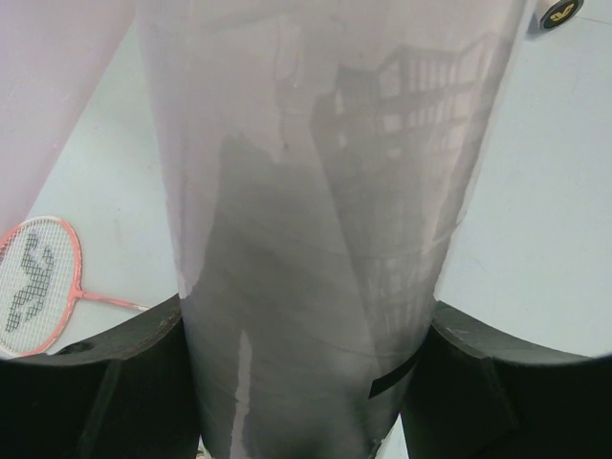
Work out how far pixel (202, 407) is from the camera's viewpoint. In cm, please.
Maybe 10.1 cm.

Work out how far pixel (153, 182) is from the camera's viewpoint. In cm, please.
Maybe 46.9 cm.

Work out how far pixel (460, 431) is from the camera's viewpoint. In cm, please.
Maybe 7.5 cm.

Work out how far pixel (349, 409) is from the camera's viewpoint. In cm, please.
Maybe 8.3 cm.

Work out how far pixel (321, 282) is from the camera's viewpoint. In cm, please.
Maybe 6.6 cm.

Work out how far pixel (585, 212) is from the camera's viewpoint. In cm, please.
Maybe 26.0 cm.

